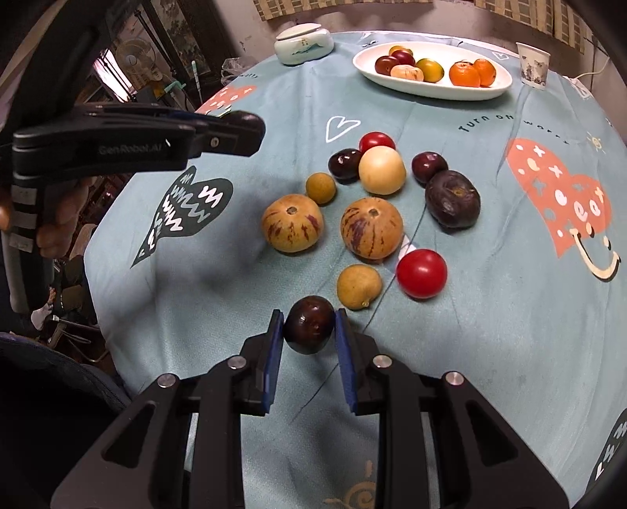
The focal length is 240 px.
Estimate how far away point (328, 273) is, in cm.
16.8
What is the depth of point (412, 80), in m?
0.205
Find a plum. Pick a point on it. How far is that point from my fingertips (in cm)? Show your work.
Where the fingertips would meet: pixel (312, 322), depth ≈ 12.9 cm
Plum: pixel (310, 330), depth ≈ 11.4 cm
Forward = object depth − fingertip depth = 11.4 − 12.9 = -1.5 cm
Right of the fingertips ≈ -0.1 cm
Down from the fingertips ≈ 0.0 cm
Total distance = √(forward² + right² + down²) = √((-1.5)² + (-0.1)² + 0.0²) = 1.5 cm
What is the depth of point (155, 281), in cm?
21.6
